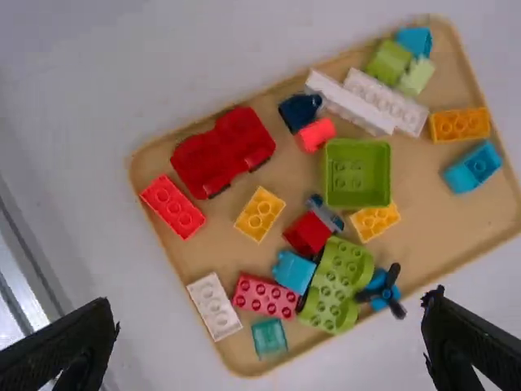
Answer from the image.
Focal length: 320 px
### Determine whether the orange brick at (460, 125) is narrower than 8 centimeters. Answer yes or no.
Yes

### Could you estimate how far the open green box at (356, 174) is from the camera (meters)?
About 0.321 meters

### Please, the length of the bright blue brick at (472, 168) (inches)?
About 2.4 inches

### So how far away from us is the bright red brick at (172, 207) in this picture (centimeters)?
About 31.3 centimeters

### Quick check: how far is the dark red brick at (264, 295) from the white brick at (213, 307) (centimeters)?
About 5.3 centimeters

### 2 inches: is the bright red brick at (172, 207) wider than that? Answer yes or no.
No

